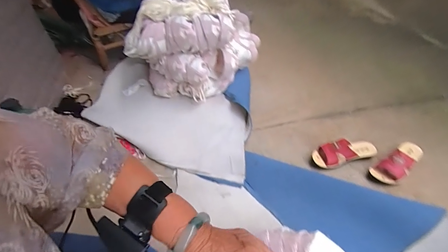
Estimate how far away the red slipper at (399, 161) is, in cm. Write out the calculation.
Edges: (376, 181), (420, 147)
Real size across the view ≈ 19.0 cm
Apparent size = sqrt((420 - 376)^2 + (181 - 147)^2) = 56 px
Focal length ≈ 250 px
Distance = focal length * real size / apparent size = 250 * 19.0 / 56 = 84.8 cm
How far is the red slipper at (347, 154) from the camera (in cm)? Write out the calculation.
Edges: (310, 162), (373, 144)
Real size across the view ≈ 23.2 cm
Apparent size = sqrt((373 - 310)^2 + (162 - 144)^2) = 66 px
Distance = focal length * real size / apparent size = 250 * 23.2 / 66 = 87.9 cm
